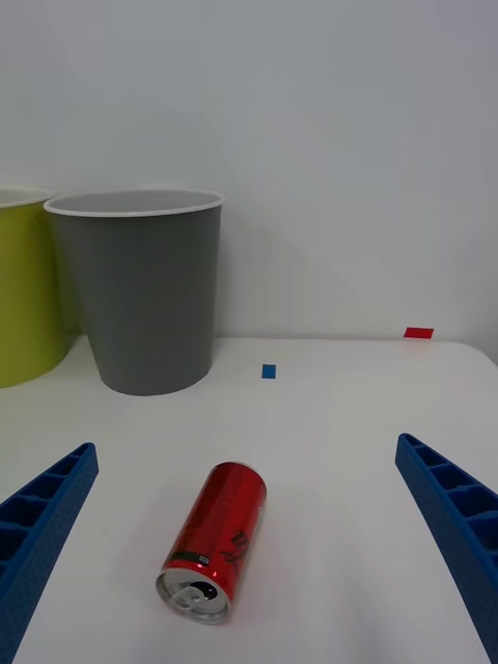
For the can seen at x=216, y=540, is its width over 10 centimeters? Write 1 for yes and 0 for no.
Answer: 0
